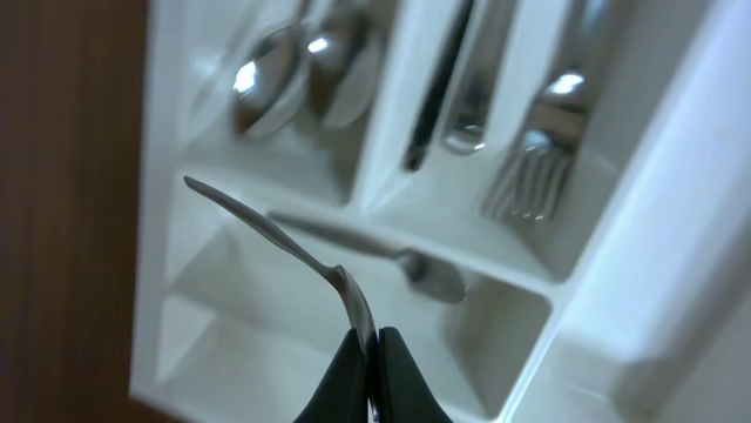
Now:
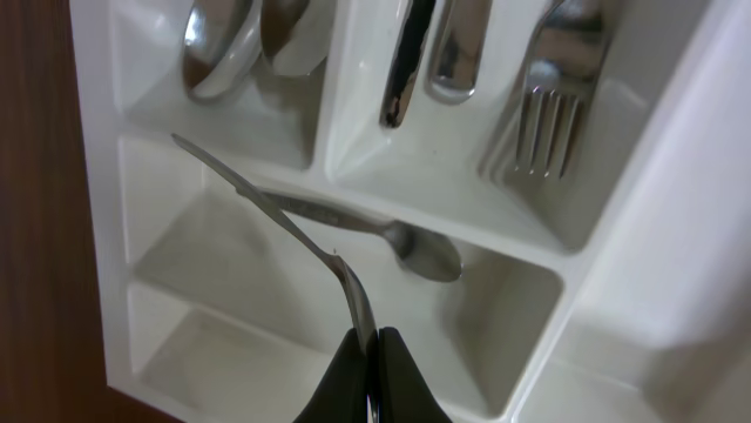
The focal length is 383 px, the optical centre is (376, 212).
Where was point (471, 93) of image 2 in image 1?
[478, 147]
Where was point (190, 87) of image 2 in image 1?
[243, 128]
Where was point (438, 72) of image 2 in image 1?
[452, 129]
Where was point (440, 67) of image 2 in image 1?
[454, 126]
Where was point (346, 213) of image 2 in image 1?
[365, 240]
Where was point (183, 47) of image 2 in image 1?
[233, 95]
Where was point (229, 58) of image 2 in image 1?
[276, 106]
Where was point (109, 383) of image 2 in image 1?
[132, 390]
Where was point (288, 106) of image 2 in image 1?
[320, 148]
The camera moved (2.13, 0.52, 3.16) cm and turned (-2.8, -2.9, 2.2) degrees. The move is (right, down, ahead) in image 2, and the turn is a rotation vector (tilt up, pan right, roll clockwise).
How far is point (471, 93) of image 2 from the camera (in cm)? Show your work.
In image 1: (478, 147)
Lens distortion: small
With the camera's turn undone = (478, 147) rotated by (2.8, 2.9, -2.2) degrees = (497, 122)
Shift in y = 122 - 93 = 29 px
Pixels from centre = 122 - 212 = -90 px
Depth = (focal length * move down - pixels from centre * move ahead) / shift = (383 * 0.52 - (-90) * 3.16) / 29 = (199.16 - (-284.4)) / 29 = 483.56 / 29 = 16.7 cm
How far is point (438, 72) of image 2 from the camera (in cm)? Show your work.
In image 1: (452, 129)
Lens distortion: small
With the camera's turn undone = (452, 129) rotated by (2.8, 2.9, -2.2) degrees = (470, 105)
Shift in y = 105 - 72 = 33 px
Pixels from centre = 105 - 212 = -107 px
Depth = (focal length * move down - pixels from centre * move ahead) / shift = (383 * 0.52 - (-107) * 3.16) / 33 = (199.16 - (-338.12)) / 33 = 537.28 / 33 = 16.3 cm
